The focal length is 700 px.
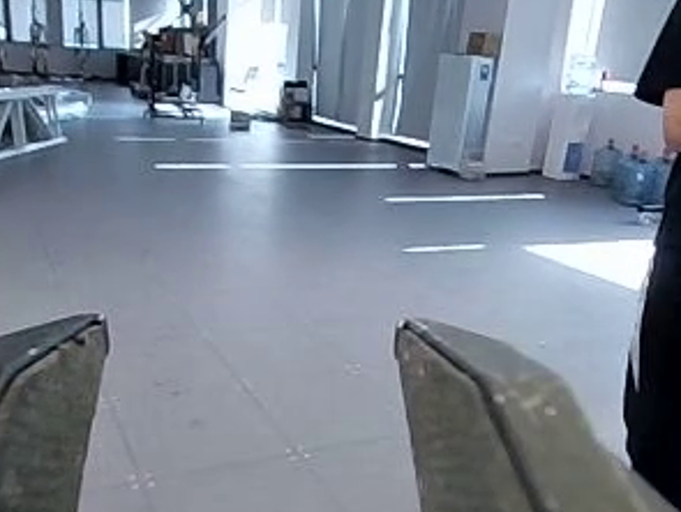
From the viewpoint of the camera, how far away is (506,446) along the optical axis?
0.214 feet

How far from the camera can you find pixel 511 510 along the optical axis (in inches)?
2.45

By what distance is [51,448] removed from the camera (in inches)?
2.95

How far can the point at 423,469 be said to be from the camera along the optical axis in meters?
0.087
